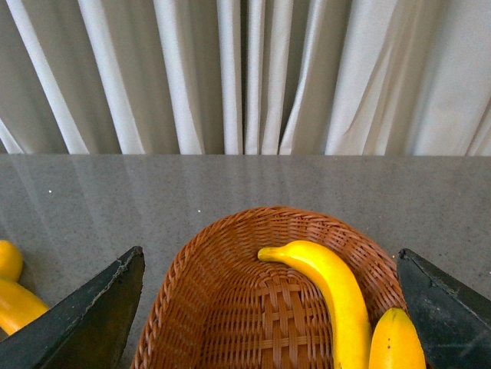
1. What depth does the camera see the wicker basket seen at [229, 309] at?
~33.8 centimetres
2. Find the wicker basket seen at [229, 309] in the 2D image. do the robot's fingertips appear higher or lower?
higher
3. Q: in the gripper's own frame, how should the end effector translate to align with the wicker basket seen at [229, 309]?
2.7 centimetres to the left, 21.6 centimetres down
